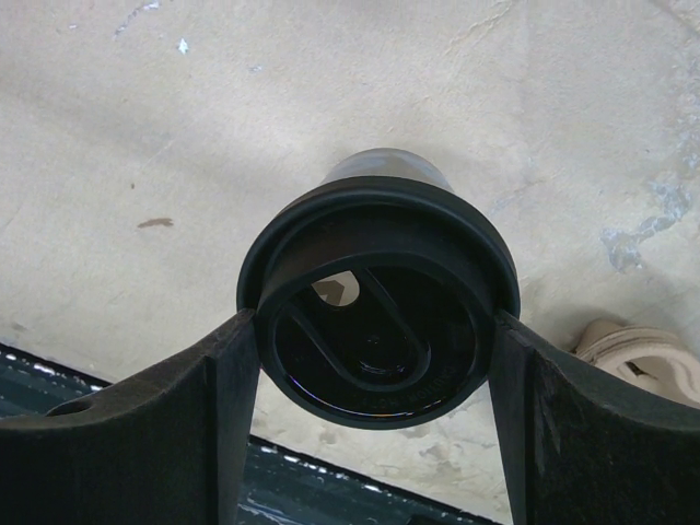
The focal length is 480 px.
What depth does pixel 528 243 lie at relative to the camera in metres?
0.281

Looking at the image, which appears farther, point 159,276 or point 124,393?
point 159,276

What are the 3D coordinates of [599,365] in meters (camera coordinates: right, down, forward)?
(0.134, 0.055, 0.245)

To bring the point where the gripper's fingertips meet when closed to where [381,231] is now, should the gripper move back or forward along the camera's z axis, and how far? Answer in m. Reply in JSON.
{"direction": "back", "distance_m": 0.024}

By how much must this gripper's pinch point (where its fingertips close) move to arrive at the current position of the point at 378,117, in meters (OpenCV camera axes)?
(0.008, -0.095, 0.105)

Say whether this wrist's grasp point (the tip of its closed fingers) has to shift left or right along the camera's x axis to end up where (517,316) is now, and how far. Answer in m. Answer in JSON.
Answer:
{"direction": "right", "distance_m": 0.043}

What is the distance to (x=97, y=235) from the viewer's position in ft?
0.959

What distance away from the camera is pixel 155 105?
0.258 meters

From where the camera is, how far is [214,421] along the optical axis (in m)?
0.103

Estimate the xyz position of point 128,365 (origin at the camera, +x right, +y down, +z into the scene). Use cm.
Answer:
(-15.2, 7.1, 33.5)

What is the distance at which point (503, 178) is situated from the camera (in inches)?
10.41

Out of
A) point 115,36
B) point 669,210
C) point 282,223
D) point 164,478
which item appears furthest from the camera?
point 669,210

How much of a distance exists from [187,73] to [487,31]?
153 millimetres

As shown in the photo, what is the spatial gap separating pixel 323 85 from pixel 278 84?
0.076ft

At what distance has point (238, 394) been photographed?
122 millimetres

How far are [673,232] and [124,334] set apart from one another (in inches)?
13.92

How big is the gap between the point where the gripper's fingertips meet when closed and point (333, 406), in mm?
32

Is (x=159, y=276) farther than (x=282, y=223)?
Yes

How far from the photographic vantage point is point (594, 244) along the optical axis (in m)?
0.278

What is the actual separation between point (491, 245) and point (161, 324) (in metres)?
0.253

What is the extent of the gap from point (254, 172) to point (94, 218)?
0.331ft

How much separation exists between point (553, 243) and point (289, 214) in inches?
7.94

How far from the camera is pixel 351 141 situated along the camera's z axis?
260 mm

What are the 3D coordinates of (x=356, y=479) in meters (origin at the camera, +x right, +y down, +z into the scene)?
(0.005, 0.171, 0.372)

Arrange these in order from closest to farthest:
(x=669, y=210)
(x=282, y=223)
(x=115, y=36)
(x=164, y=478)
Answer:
(x=164, y=478) < (x=282, y=223) < (x=115, y=36) < (x=669, y=210)

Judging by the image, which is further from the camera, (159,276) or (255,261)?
(159,276)

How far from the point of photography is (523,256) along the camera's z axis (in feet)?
0.932
